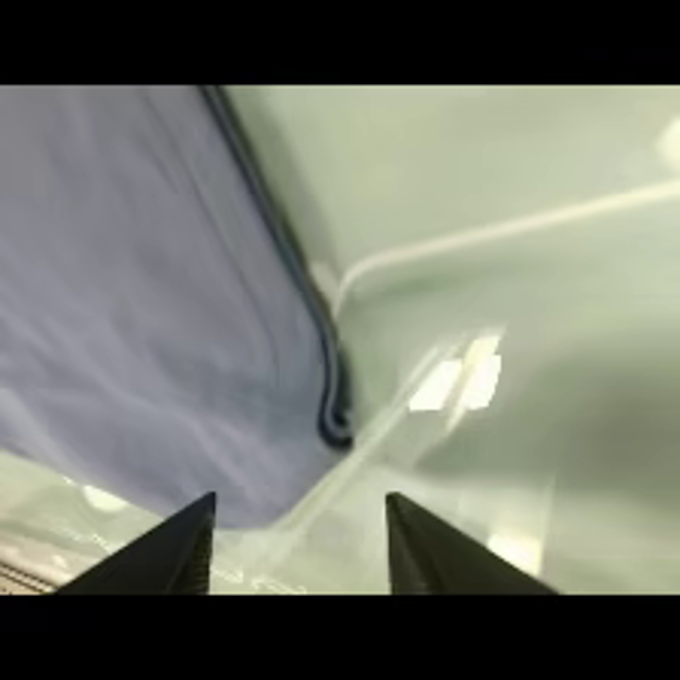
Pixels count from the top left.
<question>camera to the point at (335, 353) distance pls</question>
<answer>roughly 17.7 centimetres</answer>
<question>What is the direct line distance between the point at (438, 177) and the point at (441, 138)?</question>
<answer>roughly 0.8 centimetres</answer>
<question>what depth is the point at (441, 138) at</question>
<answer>roughly 12.4 centimetres</answer>
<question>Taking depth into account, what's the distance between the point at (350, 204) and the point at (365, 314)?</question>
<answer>roughly 2.8 centimetres</answer>
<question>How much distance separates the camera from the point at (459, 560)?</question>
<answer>roughly 14.7 centimetres</answer>
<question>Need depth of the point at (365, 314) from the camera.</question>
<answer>roughly 16.2 centimetres</answer>
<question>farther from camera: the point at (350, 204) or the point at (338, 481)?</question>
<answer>the point at (338, 481)</answer>
